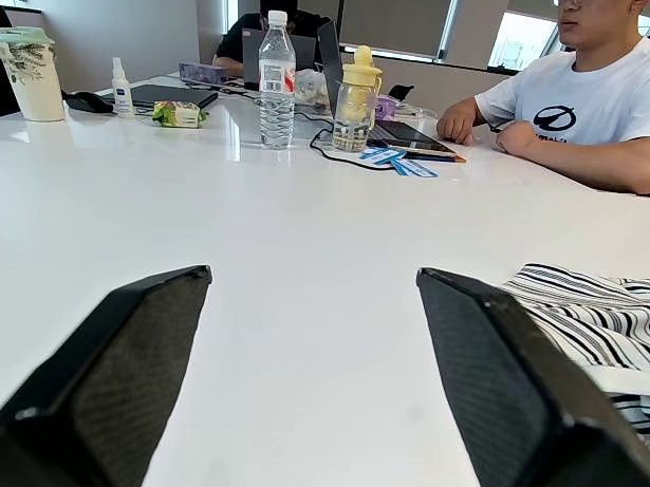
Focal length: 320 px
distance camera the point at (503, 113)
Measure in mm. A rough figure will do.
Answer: 1051
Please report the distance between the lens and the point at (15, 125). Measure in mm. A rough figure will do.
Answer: 573
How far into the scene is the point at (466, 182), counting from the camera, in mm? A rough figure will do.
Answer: 618
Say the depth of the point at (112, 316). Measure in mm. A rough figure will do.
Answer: 61
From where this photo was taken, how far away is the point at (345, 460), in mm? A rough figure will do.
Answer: 164
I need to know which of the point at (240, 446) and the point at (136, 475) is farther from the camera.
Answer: point at (240, 446)
